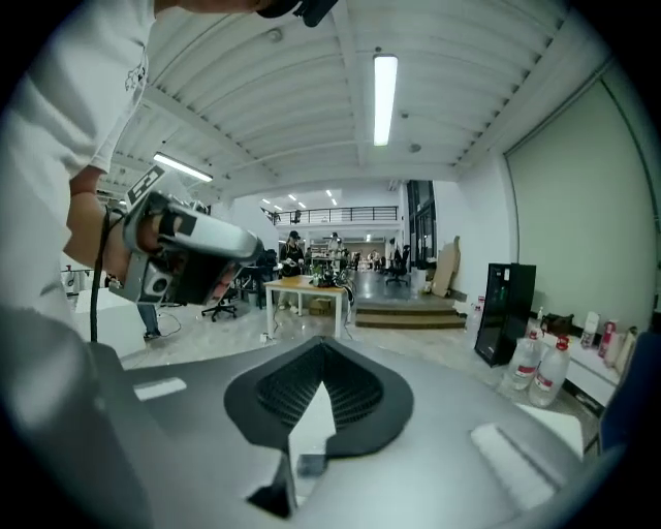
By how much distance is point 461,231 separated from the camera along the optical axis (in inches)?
103.20

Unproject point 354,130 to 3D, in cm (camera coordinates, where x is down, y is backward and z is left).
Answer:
(-195.0, -191.4, -38.6)

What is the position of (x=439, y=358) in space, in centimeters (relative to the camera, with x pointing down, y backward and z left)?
(111.8, -140.3, -127.4)

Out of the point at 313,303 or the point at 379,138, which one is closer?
the point at 379,138

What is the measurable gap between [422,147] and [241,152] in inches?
123.26

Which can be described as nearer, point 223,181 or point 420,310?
point 420,310

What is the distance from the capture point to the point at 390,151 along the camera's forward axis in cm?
233.4

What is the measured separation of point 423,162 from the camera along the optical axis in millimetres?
2520

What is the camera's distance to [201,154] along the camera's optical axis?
6.718 feet

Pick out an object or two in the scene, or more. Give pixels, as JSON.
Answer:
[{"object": "wooden desk", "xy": [289, 282]}]

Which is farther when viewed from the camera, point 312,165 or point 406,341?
point 312,165

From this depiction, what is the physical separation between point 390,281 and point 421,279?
127.5 centimetres

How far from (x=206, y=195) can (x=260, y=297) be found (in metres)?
3.563

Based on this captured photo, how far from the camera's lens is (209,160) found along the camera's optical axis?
2287 millimetres

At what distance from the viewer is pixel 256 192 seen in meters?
3.574

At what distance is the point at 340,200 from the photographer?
534.4 cm

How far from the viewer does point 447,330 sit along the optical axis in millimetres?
2020

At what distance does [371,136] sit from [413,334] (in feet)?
10.070
